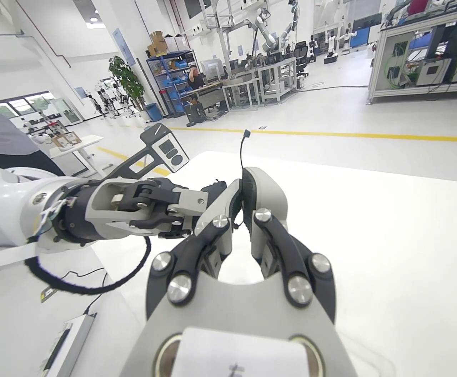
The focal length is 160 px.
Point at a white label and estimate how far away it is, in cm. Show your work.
Position in the image: (205, 352)
Opposite edges: (177, 352), (305, 352)
Apparent size = 305 − 177 = 128 px
True size ≈ 3.5 cm
Distance from the camera = focal length × true size ÷ apparent size = 160 × 3.5 ÷ 128 = 4.4 cm
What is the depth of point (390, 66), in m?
2.29
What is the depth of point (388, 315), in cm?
23.3
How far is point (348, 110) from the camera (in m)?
2.56
